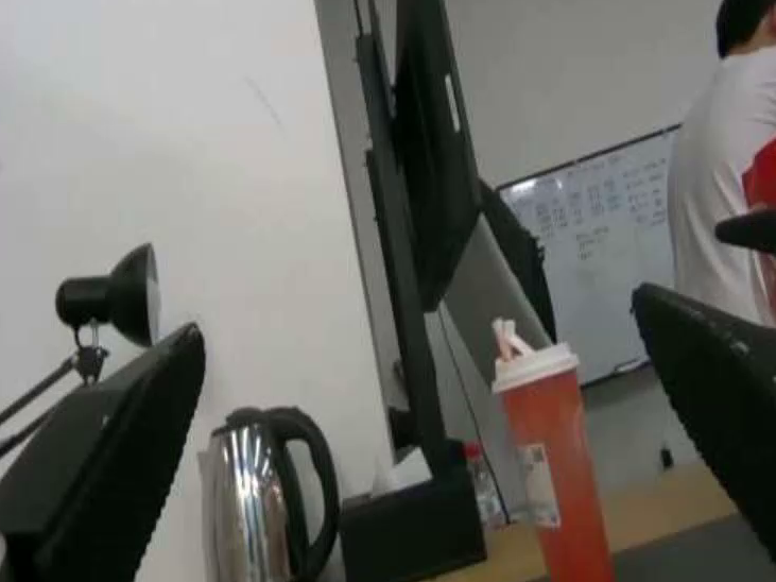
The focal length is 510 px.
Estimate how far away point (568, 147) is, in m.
2.864
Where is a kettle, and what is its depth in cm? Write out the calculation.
Location: (264, 567)
Edges: (204, 527), (337, 519)
Size in pixels = √((337 − 204)² + (527 − 519)²) = 133 px
True size ≈ 19.8 cm
Depth = focal length × true size / size in pixels = 510 × 19.8 / 133 = 75.9 cm
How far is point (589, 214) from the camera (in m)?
2.849
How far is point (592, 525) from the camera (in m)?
0.493
